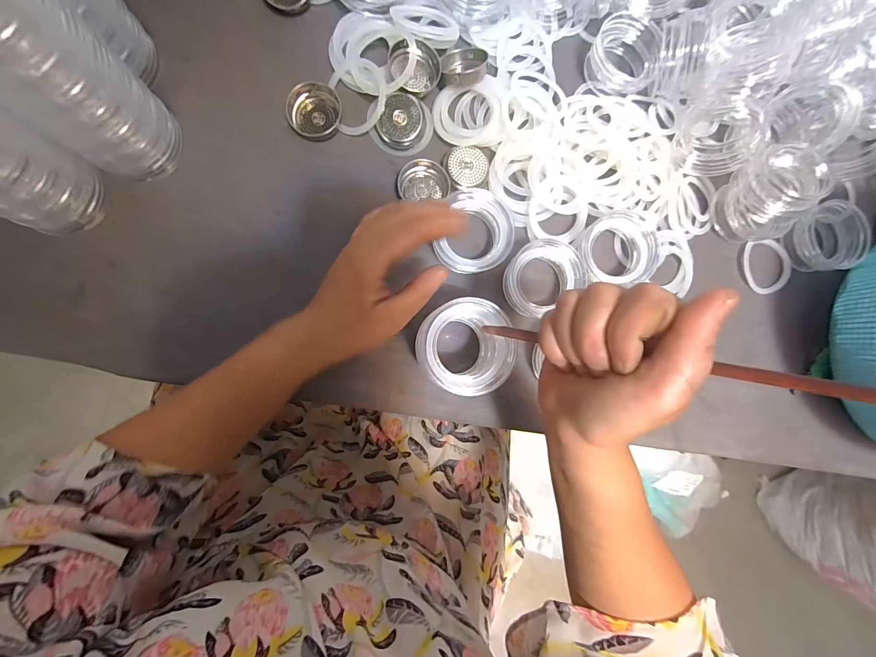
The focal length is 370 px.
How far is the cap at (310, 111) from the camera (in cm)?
31.4
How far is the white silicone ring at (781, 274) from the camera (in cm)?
38.1
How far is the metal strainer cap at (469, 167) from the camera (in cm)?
33.3
